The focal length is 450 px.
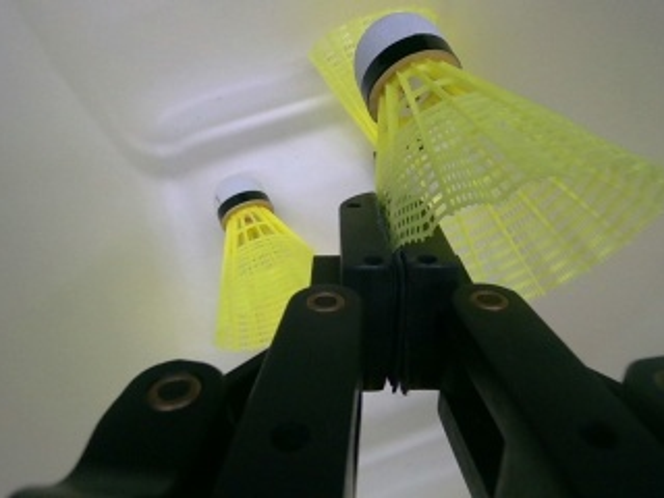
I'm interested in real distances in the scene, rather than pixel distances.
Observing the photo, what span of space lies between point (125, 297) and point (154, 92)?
114 millimetres

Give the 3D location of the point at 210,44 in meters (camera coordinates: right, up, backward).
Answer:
(-0.069, 0.116, -0.257)

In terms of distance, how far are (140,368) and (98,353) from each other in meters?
0.021

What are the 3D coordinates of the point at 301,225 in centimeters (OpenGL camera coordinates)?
(-1.6, 1.3, -24.0)

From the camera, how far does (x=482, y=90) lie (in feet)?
0.316

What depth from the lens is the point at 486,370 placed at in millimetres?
64

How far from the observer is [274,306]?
0.214m

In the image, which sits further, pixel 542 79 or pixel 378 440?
pixel 542 79

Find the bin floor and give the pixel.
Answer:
[65,227]

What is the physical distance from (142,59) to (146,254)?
0.363ft

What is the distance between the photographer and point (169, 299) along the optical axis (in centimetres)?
23.3

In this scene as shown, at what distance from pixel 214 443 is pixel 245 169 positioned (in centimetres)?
20.2

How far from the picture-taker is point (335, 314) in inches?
3.01

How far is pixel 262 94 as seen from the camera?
25.3cm

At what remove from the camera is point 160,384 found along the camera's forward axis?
0.063 meters

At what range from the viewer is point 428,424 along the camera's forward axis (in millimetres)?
221

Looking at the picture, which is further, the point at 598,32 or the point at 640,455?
the point at 598,32

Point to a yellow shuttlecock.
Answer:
(501, 156)

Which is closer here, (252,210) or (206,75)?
(252,210)
